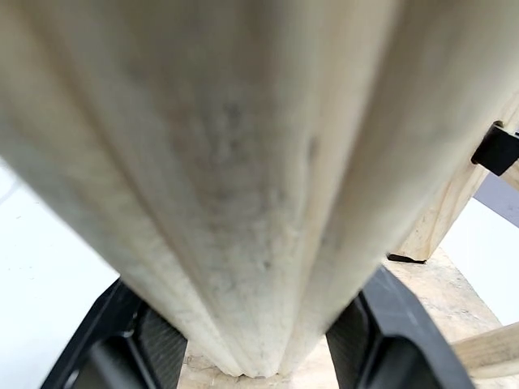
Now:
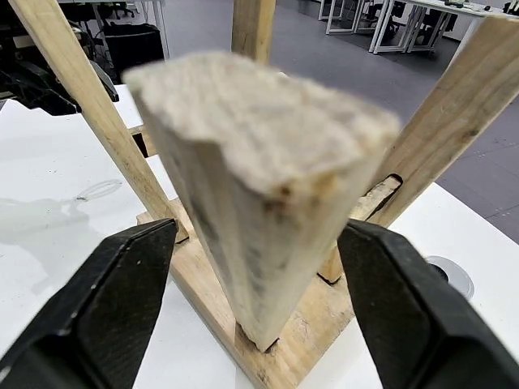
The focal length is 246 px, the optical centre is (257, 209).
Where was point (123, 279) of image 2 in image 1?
on the gripper
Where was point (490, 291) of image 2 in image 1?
out of view
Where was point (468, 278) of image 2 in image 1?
out of view
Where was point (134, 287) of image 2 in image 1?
on the gripper
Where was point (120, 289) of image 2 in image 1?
on the gripper
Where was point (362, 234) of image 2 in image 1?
on the gripper
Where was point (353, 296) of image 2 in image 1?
on the gripper
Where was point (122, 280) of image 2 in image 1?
on the gripper
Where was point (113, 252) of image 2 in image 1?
on the gripper
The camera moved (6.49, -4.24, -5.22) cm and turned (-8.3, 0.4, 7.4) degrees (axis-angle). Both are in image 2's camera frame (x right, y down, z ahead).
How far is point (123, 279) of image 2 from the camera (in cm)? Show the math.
Same point in image 1: it moves with the camera, so can't triangulate
Depth ≈ 6.4 cm
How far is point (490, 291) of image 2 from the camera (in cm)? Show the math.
Same point in image 1: out of view, so can't triangulate
Depth ≈ 26.7 cm
